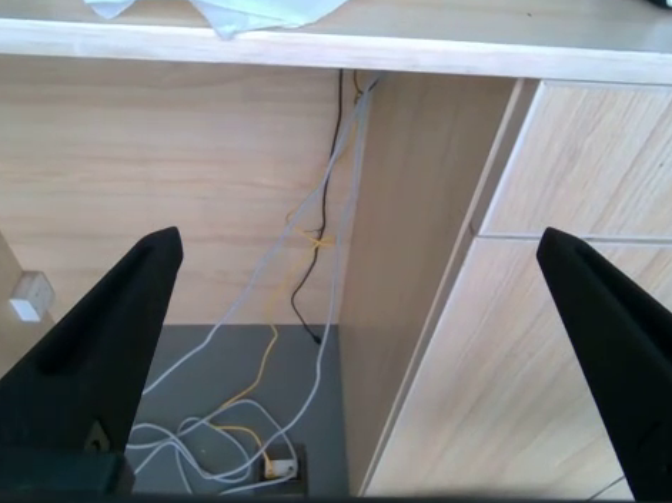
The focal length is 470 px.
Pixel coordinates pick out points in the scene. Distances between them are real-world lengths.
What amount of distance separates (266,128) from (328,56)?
56.2 cm

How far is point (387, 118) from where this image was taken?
65.0 centimetres

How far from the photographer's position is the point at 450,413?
1.873ft

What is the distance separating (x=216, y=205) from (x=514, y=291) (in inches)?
26.09

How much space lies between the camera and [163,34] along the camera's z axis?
251 mm

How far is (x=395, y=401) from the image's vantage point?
0.586m

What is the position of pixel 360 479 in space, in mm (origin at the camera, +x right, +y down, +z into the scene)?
(42, 409, 825)

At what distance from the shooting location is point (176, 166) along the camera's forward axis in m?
0.857

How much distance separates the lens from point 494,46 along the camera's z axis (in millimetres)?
276

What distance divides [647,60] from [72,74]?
76.3 cm

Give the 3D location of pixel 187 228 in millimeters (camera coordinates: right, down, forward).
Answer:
(-312, -46, 971)

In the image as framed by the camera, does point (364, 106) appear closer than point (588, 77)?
No

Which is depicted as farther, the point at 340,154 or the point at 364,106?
the point at 340,154

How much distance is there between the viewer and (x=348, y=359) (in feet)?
3.267

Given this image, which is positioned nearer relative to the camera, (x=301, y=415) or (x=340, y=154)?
(x=340, y=154)

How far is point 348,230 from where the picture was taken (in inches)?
38.32

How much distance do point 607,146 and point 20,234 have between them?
3.435ft

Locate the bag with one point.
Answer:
[230,6]
